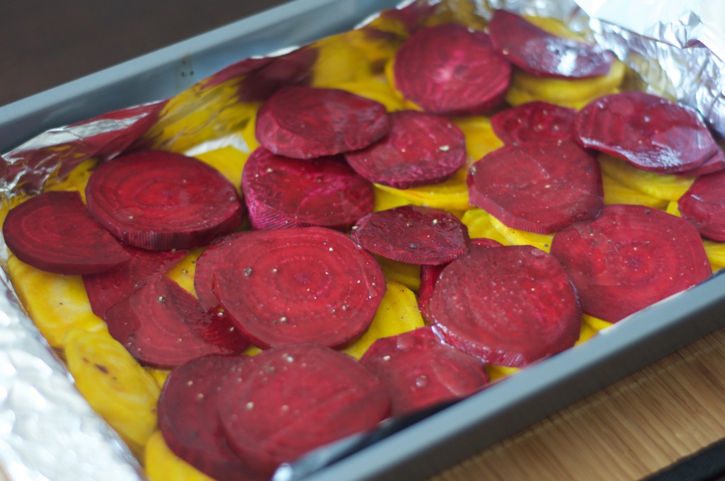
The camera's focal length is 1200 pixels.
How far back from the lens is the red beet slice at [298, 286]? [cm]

44.6

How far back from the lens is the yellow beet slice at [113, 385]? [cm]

41.1

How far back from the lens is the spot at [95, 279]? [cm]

45.3

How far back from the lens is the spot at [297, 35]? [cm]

52.3

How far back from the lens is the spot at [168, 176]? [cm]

48.7

